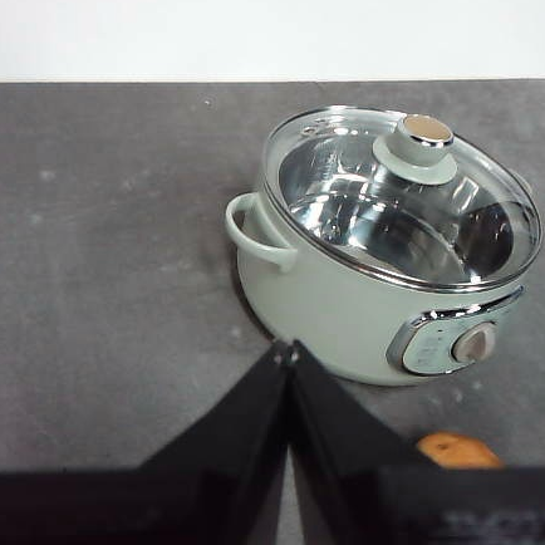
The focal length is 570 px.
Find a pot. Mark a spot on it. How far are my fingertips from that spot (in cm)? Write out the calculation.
Where the fingertips would meet: at (286, 359), depth ≈ 13.3 cm
Pot: at (387, 240), depth ≈ 58.2 cm
Forward = object depth − fingertip depth = 58.2 − 13.3 = 44.9 cm
Right of the fingertips ≈ 10.3 cm
Down from the fingertips ≈ -3.1 cm
Total distance = √(forward² + right² + down²) = √(44.9² + 10.3² + (-3.1)²) = 46.2 cm
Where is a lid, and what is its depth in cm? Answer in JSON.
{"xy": [350, 199], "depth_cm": 56.6}
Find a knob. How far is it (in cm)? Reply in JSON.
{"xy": [474, 344], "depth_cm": 42.8}
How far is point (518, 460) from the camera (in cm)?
46.8
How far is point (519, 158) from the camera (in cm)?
84.5
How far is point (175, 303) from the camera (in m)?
0.511
